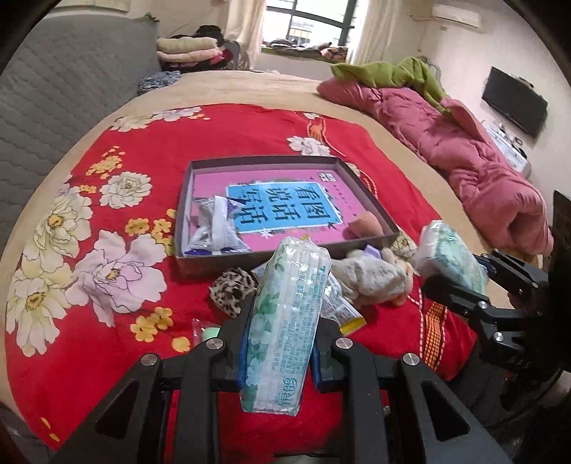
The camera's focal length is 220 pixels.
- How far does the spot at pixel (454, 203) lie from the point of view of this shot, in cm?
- 50.6 centimetres.
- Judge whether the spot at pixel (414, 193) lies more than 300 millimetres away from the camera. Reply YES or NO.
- YES.
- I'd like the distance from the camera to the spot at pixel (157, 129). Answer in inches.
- 17.9 inches.
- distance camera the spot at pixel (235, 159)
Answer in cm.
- 37.8 centimetres.
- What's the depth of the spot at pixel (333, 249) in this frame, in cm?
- 26.4 centimetres.
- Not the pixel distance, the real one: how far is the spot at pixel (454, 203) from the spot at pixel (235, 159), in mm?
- 623 millimetres.
